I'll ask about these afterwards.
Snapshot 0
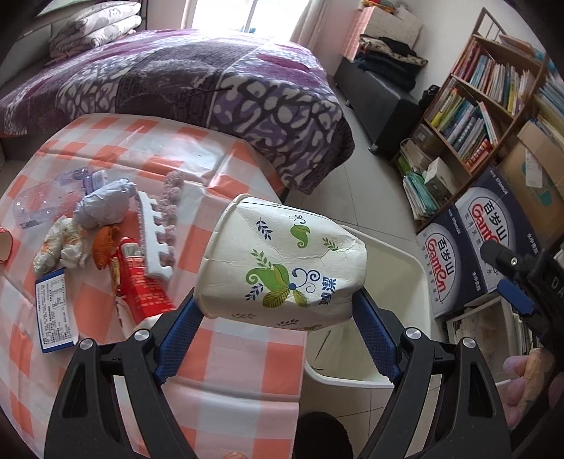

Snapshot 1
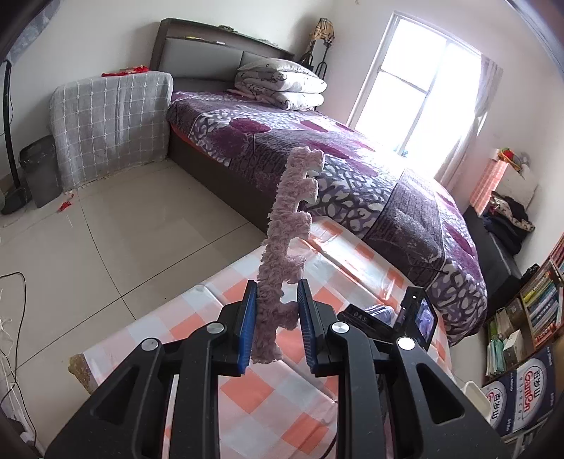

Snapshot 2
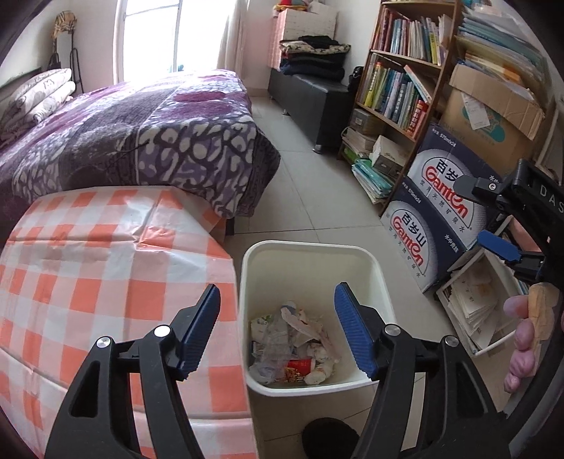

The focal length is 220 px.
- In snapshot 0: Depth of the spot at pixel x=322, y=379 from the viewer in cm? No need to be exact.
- 19cm
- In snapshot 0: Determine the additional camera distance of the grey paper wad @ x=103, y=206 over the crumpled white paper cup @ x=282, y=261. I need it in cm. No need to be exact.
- 8cm
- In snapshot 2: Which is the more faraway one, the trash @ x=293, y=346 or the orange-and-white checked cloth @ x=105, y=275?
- the trash
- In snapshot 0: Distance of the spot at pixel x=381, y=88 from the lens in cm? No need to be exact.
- 95cm
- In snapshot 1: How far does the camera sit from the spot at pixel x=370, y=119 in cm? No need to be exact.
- 225cm
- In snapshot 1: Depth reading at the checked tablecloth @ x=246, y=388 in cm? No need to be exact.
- 25cm
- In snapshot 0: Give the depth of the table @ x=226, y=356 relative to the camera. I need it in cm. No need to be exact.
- 19cm
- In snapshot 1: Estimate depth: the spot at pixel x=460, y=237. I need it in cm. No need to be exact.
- 71cm
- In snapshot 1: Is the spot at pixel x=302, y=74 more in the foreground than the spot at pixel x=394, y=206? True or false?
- false
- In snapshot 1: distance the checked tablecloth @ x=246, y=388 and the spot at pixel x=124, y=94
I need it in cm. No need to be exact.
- 118cm
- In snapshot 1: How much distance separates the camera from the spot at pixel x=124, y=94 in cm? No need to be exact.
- 67cm
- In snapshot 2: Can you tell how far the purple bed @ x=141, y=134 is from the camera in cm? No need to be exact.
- 39cm
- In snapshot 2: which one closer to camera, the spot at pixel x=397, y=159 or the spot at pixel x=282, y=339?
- the spot at pixel x=282, y=339
